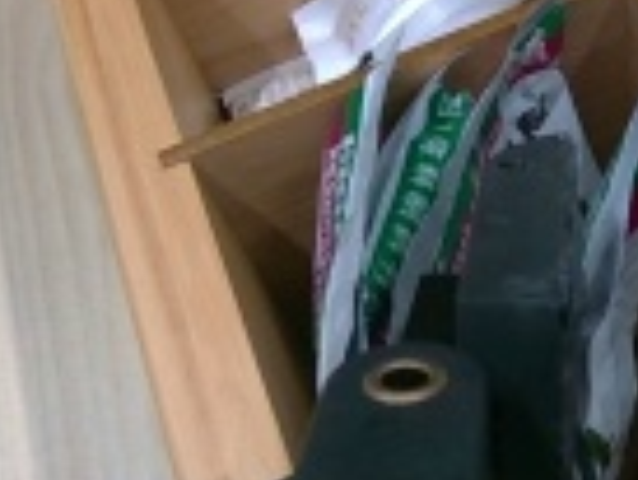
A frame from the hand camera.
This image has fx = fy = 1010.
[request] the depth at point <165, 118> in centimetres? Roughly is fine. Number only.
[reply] 15
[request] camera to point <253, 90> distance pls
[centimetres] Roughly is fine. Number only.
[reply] 22
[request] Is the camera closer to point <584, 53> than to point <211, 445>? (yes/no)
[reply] no
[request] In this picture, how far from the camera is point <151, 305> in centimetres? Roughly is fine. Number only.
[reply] 13
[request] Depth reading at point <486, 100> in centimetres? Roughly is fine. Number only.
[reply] 13
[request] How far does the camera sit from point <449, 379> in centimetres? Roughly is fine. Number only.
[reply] 7
